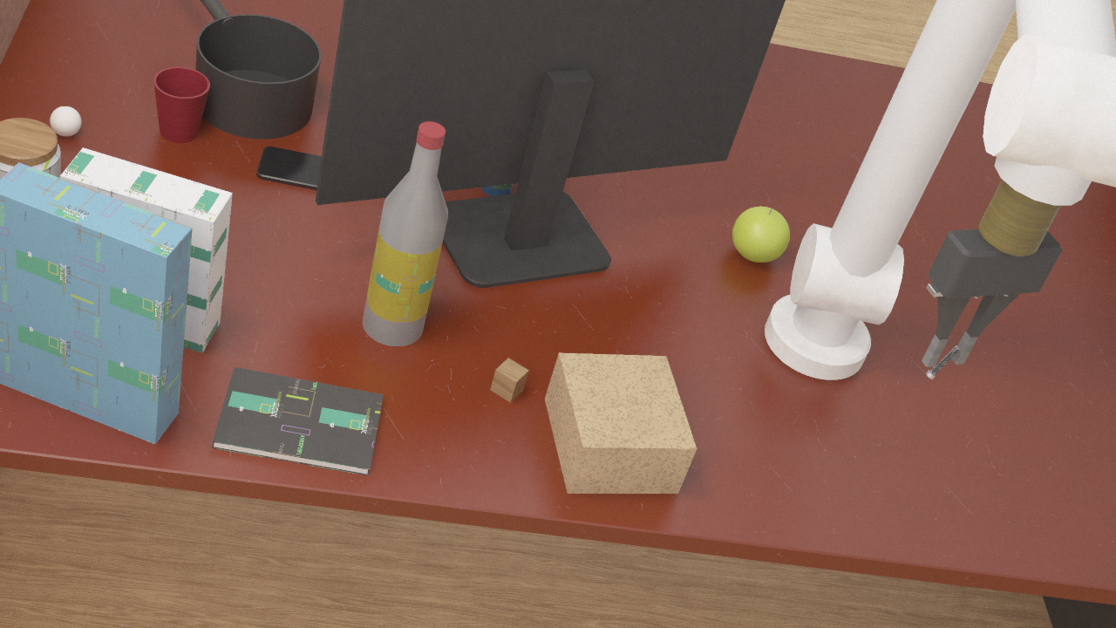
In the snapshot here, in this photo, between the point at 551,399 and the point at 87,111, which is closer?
the point at 551,399

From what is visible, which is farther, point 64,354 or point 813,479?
point 813,479

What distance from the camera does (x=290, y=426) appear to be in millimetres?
1665

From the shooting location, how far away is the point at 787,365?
1943 millimetres

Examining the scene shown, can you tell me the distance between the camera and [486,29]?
1736mm

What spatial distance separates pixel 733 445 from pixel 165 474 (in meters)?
0.676

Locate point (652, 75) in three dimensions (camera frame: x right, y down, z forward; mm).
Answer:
(122, -307, 1905)

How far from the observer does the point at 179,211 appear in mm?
1602

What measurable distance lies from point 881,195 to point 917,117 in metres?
0.118

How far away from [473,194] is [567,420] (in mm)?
481

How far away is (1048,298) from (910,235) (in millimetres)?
221

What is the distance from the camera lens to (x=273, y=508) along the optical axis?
8.350ft

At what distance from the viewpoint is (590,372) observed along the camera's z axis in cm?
173.6

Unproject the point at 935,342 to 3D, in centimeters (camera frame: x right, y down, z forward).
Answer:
(36.2, 2.7, 142.0)

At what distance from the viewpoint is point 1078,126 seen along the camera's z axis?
3.988ft

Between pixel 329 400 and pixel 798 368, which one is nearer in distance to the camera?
pixel 329 400

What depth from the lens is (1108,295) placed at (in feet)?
7.328

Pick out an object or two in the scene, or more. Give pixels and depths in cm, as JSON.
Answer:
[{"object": "ball", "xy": [65, 121], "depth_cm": 194.0}, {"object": "box", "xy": [618, 424], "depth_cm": 168.3}]
